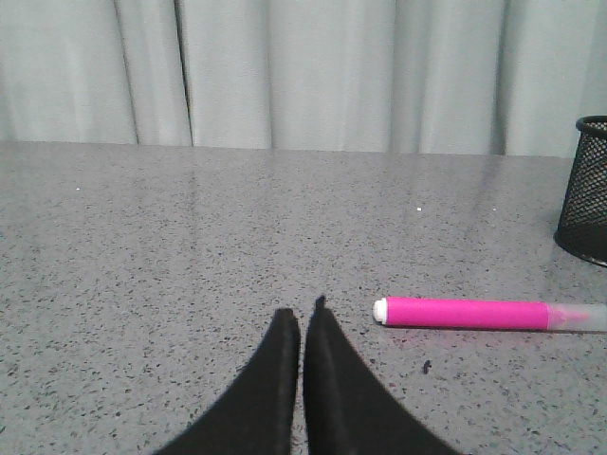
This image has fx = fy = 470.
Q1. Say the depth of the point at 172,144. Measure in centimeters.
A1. 63.3 centimeters.

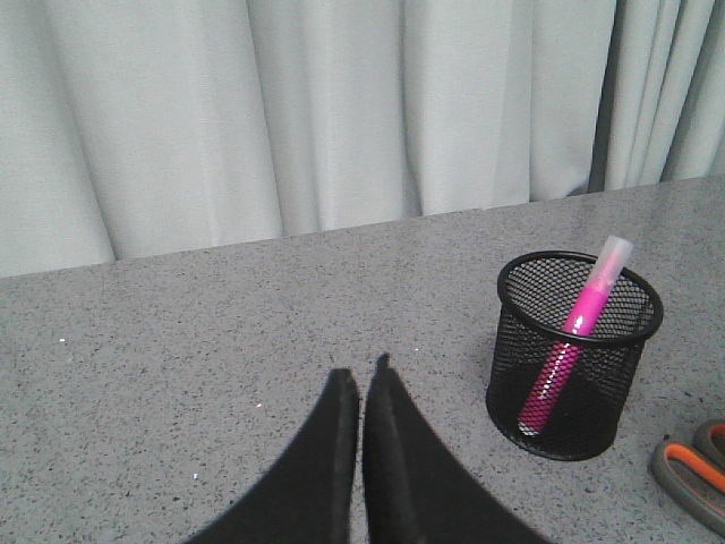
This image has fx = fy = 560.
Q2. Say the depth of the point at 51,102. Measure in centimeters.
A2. 45.1 centimeters.

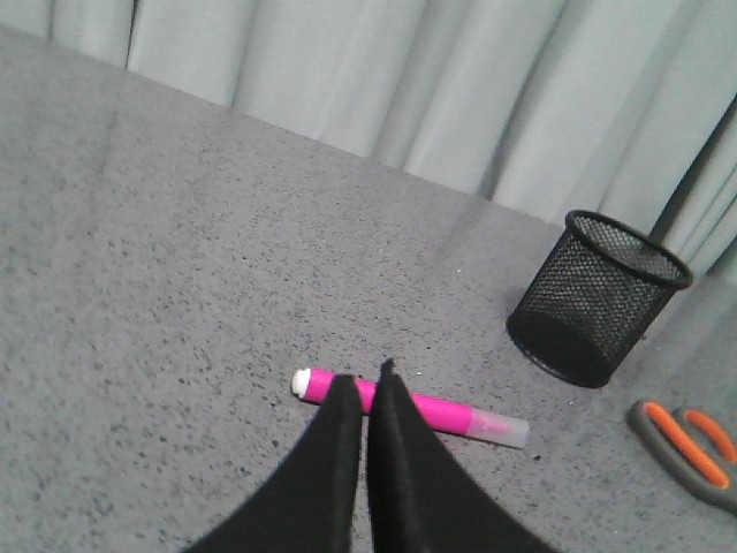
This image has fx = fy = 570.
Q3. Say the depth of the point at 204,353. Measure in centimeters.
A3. 28.9 centimeters.

